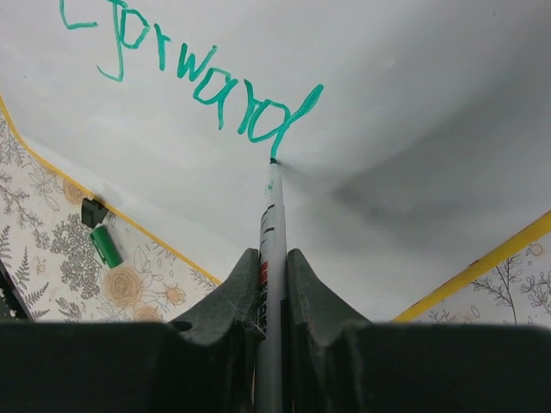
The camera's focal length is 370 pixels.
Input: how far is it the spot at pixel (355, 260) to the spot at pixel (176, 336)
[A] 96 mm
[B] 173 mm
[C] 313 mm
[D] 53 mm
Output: B
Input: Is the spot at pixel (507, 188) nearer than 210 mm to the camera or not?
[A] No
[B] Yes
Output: B
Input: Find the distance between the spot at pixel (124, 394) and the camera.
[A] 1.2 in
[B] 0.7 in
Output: A
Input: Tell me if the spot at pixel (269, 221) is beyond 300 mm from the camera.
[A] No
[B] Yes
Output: A
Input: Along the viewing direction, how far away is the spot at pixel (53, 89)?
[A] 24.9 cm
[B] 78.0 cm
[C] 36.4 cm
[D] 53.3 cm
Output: A
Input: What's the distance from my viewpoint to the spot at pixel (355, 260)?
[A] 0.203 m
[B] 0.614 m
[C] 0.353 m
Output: A
